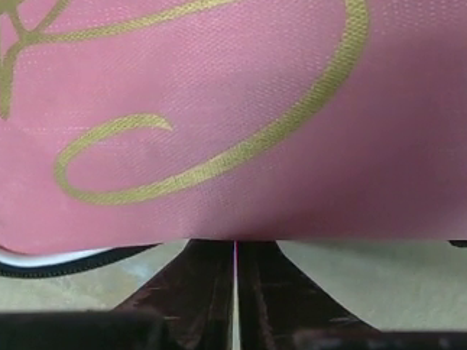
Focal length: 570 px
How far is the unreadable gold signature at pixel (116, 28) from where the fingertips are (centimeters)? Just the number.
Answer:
6.7
